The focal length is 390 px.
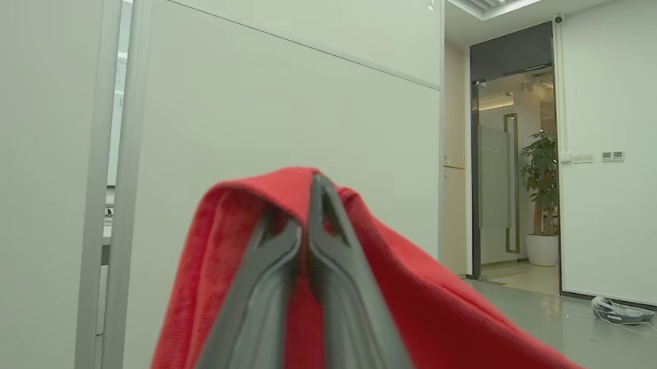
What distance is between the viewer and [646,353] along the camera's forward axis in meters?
2.936

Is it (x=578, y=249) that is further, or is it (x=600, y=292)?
(x=600, y=292)

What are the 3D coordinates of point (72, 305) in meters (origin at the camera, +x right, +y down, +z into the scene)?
(-0.447, 0.213, 0.642)

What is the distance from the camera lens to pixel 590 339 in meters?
3.263

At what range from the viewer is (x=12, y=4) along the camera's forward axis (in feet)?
1.897

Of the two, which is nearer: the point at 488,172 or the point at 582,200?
the point at 582,200

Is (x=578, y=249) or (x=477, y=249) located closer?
(x=578, y=249)

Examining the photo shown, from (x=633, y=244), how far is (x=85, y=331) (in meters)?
4.076

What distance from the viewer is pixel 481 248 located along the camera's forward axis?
416.3 cm

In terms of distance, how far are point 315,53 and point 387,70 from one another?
28.3 centimetres

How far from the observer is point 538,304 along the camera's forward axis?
3.958m

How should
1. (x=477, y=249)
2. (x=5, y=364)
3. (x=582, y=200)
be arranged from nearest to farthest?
(x=5, y=364) < (x=582, y=200) < (x=477, y=249)

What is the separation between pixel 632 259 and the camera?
345.9 centimetres

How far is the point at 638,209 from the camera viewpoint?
3393 millimetres

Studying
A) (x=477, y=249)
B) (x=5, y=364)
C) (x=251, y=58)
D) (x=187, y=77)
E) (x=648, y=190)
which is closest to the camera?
(x=5, y=364)

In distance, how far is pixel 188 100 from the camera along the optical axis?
0.784m

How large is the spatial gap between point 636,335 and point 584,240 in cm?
82.7

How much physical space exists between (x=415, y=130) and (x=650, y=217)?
311.5 centimetres

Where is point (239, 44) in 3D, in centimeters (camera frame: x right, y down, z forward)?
(-20.3, -32.3, 86.4)

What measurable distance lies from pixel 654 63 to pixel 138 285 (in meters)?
4.148

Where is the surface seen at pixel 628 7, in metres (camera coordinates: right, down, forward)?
(2.584, -1.531, 3.442)

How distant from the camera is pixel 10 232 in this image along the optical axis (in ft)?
1.904

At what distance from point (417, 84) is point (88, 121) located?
986 millimetres
